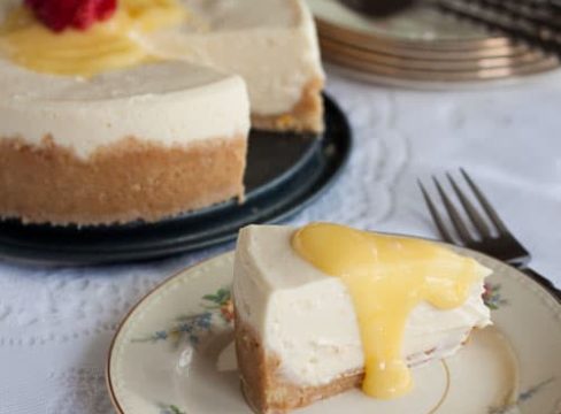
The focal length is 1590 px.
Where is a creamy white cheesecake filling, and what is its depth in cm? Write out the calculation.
Position in the image: (328, 312)
Endpoints: (233, 286), (459, 346)
Span in pixels = sqrt((459 - 233)^2 + (346 - 286)^2) = 234 px
Real span: about 7.7 cm
Distance = focal length * real span / span in pixels = 1590 * 7.7 / 234 = 52.3 cm
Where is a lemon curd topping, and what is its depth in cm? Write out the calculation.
Position in the image: (386, 290)
Endpoints: (340, 225), (412, 384)
Span in pixels = sqrt((412 - 340)^2 + (384 - 225)^2) = 175 px
Real span: about 5.8 cm
Distance = focal length * real span / span in pixels = 1590 * 5.8 / 175 = 52.7 cm
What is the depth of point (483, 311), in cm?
54.8
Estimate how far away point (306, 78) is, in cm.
72.5
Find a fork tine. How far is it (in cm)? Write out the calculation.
Position in the image: (453, 214)
Endpoints: (433, 176), (468, 242)
Span in pixels = sqrt((468 - 433)^2 + (242 - 176)^2) = 75 px
Real span: about 3.0 cm
Distance = focal length * real span / span in pixels = 1590 * 3.0 / 75 = 63.6 cm
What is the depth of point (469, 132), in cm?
74.1
